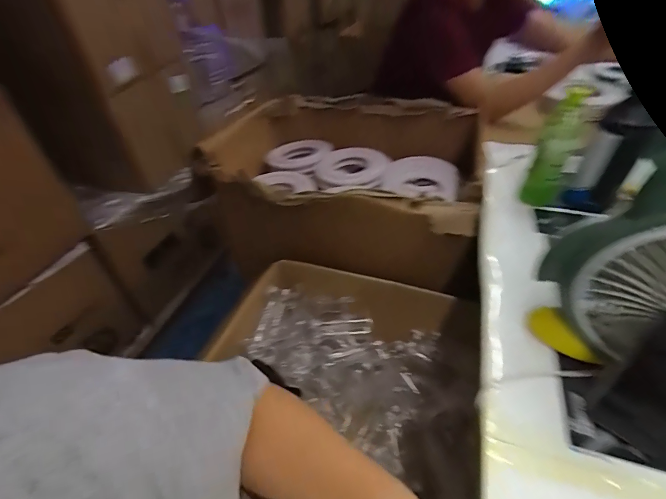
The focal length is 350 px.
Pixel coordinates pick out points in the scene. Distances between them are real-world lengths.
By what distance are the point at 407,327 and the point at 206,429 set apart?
59.6 centimetres

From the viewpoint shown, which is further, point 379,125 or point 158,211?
point 158,211

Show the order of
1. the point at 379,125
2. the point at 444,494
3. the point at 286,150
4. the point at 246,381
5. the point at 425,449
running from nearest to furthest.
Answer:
the point at 246,381 < the point at 444,494 < the point at 425,449 < the point at 379,125 < the point at 286,150

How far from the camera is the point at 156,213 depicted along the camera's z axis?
4.027 feet

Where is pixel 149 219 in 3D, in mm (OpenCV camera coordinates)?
(-640, -105, 1214)

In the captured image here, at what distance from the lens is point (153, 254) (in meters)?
1.300

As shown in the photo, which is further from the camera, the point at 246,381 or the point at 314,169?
the point at 314,169

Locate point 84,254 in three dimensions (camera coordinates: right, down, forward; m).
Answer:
(-0.729, 0.013, 1.024)

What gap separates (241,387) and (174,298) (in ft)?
4.014

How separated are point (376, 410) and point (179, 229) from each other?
0.991m

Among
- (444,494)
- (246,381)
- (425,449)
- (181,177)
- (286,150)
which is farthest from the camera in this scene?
(181,177)

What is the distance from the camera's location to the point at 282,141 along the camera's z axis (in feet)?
3.687

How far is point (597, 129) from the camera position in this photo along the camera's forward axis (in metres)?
0.577

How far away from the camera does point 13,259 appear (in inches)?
32.93

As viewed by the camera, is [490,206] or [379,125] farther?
[379,125]

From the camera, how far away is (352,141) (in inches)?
42.65

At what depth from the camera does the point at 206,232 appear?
1.382 m

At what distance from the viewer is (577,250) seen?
38.6cm

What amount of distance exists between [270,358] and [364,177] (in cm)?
51.8

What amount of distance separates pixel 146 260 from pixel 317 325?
83.7 cm

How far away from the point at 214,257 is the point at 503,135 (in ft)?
3.746

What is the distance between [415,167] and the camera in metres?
0.941

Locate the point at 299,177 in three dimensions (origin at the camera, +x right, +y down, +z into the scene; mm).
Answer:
(-99, -210, 1011)
